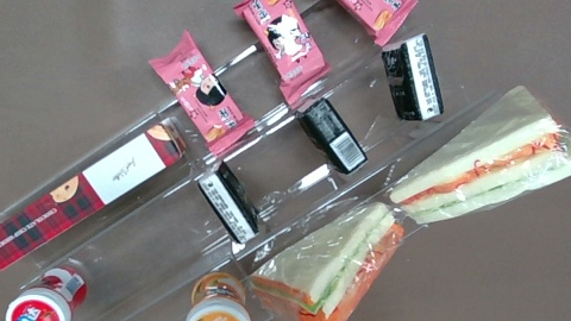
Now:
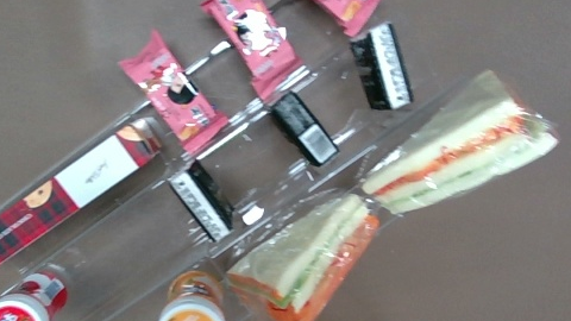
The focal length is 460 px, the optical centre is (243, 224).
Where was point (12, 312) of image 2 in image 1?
[35, 306]
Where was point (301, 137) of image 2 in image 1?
[331, 144]
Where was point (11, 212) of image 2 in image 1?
[37, 205]
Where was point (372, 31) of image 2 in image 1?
[407, 42]
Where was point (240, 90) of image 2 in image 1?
[266, 94]
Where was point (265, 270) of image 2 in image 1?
[295, 275]
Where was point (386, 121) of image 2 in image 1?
[412, 132]
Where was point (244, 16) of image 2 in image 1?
[277, 20]
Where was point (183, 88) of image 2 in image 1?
[213, 89]
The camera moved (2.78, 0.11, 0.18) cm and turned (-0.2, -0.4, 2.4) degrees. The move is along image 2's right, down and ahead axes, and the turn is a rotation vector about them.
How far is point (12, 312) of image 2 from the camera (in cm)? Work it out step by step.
Match in image 1: (35, 306)
Lens distortion: small
With the camera's turn undone = (35, 306) rotated by (0.2, 0.4, -2.4) degrees = (43, 313)
Shift in x = 43 − 12 = 31 px
Pixels from centre = 43 − 243 = -200 px
Depth = (focal length × move right − pixels from centre × move ahead) / shift = (460 × 2.78 − (-200) × 0.18) / 31 = (1278.8 − (-36)) / 31 = 1314.8 / 31 = 42.4 cm
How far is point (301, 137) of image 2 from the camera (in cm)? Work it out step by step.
Match in image 1: (331, 144)
Lens distortion: small
With the camera's turn undone = (331, 144) rotated by (0.2, 0.4, -2.4) degrees = (331, 139)
Shift in x = 331 − 301 = 30 px
Pixels from centre = 331 − 243 = 88 px
Depth = (focal length × move right − pixels from centre × move ahead) / shift = (460 × 2.78 − 88 × 0.18) / 30 = (1278.8 − 15.84) / 30 = 1262.96 / 30 = 42.1 cm
